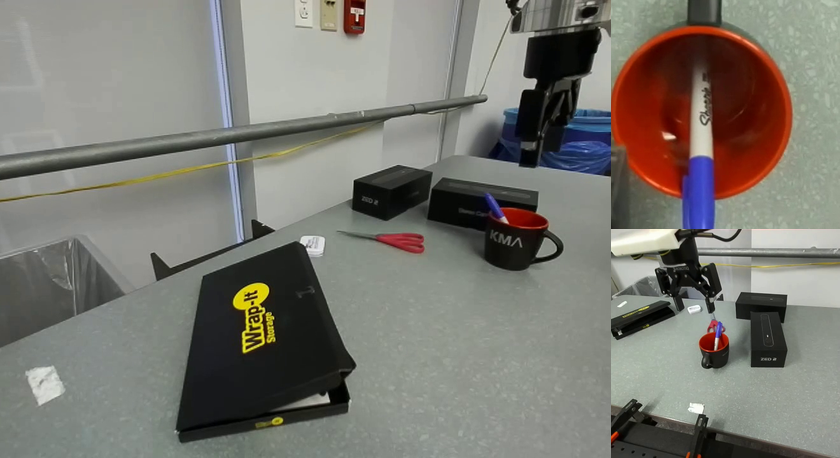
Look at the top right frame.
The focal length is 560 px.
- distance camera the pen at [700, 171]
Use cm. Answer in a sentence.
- Measured from the camera, the pen at [700, 171] is 27 centimetres away.
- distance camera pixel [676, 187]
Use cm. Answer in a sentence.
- Measured from the camera, pixel [676, 187] is 28 centimetres away.
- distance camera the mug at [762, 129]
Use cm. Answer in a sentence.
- Measured from the camera, the mug at [762, 129] is 30 centimetres away.
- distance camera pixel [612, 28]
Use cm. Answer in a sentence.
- Measured from the camera, pixel [612, 28] is 34 centimetres away.
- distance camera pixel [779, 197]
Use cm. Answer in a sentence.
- Measured from the camera, pixel [779, 197] is 37 centimetres away.
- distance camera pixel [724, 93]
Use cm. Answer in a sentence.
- Measured from the camera, pixel [724, 93] is 34 centimetres away.
